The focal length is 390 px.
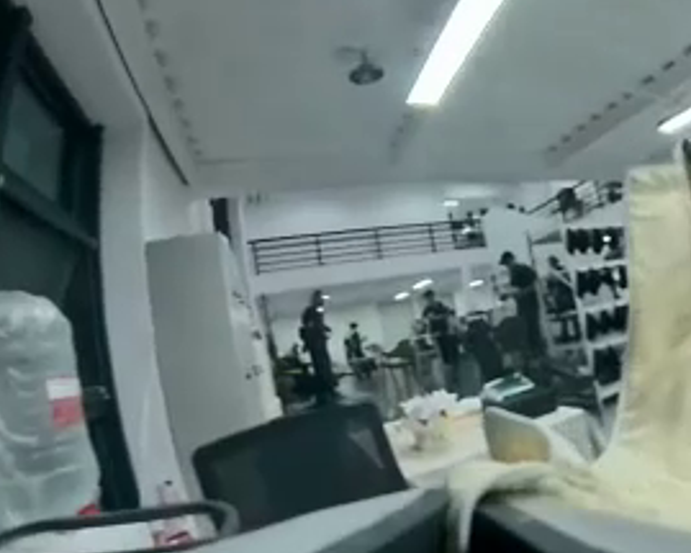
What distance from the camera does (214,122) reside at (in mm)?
2858

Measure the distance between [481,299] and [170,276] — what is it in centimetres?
332.7

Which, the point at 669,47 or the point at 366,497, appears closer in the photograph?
the point at 366,497

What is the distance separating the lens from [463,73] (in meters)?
2.57

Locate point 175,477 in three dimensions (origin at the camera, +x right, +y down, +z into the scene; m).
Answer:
(-0.898, 0.989, 1.842)

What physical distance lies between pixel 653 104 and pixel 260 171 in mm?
3617

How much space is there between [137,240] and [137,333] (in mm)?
490

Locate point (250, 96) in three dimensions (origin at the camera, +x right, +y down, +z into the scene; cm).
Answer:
(-69.3, -123.7, 263.7)

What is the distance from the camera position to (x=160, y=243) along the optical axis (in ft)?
6.92

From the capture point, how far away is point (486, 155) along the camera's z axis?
3903 millimetres

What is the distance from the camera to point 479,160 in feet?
12.78

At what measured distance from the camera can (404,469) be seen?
1034 mm

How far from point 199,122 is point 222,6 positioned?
1.10m

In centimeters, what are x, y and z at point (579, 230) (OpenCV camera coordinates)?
(227.3, -48.8, 335.0)

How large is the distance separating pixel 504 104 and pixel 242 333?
2.75m

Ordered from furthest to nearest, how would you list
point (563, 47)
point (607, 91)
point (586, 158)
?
1. point (586, 158)
2. point (607, 91)
3. point (563, 47)

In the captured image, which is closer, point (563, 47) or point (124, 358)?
point (124, 358)

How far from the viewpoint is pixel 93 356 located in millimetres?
1902

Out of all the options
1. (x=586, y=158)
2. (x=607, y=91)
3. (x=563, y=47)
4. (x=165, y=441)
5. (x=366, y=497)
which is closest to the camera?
(x=366, y=497)

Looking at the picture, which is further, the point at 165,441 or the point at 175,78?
the point at 175,78

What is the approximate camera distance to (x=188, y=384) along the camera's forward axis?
197.7cm

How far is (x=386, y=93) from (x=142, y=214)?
1.85 meters

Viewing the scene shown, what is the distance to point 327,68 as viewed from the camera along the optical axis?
243.2 centimetres
